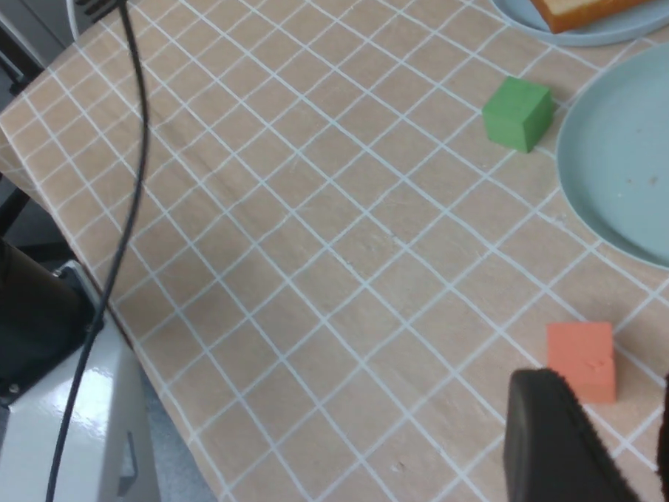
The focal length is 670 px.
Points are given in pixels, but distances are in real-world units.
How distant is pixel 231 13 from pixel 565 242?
0.446 metres

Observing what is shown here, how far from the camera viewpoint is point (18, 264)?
19.87 inches

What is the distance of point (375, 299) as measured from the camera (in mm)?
474

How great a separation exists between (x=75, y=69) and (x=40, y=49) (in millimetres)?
307

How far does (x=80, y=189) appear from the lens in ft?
2.127

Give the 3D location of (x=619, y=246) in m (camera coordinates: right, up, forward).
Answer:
(0.178, 0.003, 0.417)

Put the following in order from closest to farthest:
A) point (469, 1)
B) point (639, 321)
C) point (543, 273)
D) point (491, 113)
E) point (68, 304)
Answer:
point (639, 321) < point (543, 273) < point (491, 113) < point (68, 304) < point (469, 1)

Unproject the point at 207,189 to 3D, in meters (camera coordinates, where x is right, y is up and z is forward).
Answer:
(-0.111, 0.054, 0.590)

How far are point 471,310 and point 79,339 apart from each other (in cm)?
31.8

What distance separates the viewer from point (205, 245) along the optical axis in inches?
21.93

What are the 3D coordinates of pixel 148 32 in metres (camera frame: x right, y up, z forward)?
(-0.204, 0.240, 0.744)

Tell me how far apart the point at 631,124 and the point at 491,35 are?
0.152 metres

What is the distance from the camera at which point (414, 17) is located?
1.995 feet

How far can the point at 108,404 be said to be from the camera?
51.7 centimetres

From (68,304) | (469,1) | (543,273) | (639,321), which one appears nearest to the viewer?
(639,321)

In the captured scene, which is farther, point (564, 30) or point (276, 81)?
point (276, 81)

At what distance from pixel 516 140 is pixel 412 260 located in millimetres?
115

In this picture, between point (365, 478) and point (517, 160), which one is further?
point (517, 160)

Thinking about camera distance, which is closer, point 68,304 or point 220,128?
point 68,304

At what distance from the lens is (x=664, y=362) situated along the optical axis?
386mm

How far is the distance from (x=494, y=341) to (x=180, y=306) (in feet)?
0.816

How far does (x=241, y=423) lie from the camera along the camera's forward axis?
0.462 metres

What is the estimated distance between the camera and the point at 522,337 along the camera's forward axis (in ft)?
1.386
